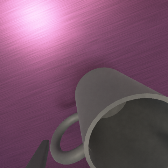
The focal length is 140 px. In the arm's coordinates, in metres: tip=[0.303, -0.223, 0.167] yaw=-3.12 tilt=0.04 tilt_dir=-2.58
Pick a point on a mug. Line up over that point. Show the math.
Mug: at (123, 125)
Where the gripper would land: (89, 95)
Gap right in the picture ≈ 0.037 m
Gap up in the picture ≈ -0.027 m
Picture right, in the arm's axes = (cos(yaw), sin(yaw)) = (cos(-3.12), sin(-3.12)) = (-1.000, -0.022)
Picture up, in the arm's axes = (-sin(yaw), cos(yaw)) = (0.022, -1.000)
Move = gap right × picture right + gap up × picture up = 0.037 × (-1.000, -0.022) + (-0.027) × (0.022, -1.000) = (-0.038, 0.026) m
New position = tip + move = (0.303, -0.223) + (-0.038, 0.026) = (0.265, -0.197) m
Distance to move = √((-0.038)² + 0.026²) = 0.046 m
Lined up already (within 0.02 m)? 0.046 ≥ 0.02, so no
